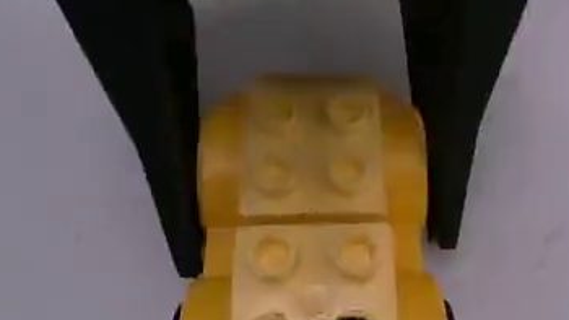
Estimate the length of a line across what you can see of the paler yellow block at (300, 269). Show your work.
Actual size ≈ 5.0 cm
Opposite edges: (192, 284), (421, 254)
Size in the image = sqrt((421 - 192)^2 + (284 - 254)^2) = 231 px
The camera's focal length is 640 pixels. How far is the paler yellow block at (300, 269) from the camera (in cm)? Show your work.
Depth = focal length * actual size / size in the image = 640 * 5.0 / 231 = 13.9 cm
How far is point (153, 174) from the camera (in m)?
0.14
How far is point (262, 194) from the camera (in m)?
0.14
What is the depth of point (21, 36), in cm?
22.2
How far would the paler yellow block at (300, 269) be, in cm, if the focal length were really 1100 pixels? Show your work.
Depth = focal length * actual size / size in the image = 1100 * 5.0 / 231 = 23.8 cm
